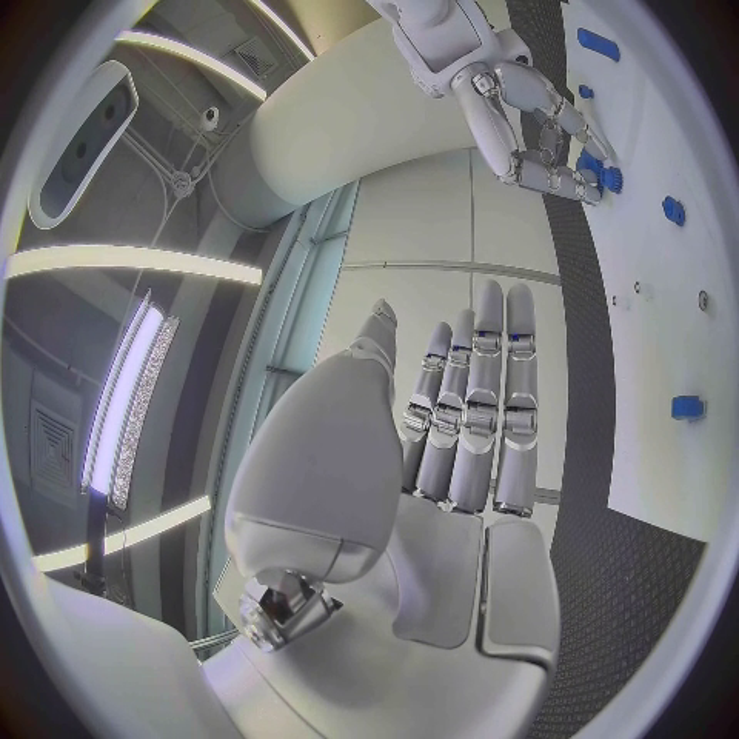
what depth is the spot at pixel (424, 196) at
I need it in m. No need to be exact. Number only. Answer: 1.2
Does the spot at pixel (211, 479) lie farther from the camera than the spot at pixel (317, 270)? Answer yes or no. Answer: no
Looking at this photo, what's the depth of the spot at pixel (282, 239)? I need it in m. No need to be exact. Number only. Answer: 1.8
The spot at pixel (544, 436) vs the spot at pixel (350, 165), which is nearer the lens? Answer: spot at pixel (544, 436)
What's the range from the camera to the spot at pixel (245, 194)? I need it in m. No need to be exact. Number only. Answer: 1.3
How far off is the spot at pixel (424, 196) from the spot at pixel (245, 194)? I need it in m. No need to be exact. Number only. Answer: 1.4
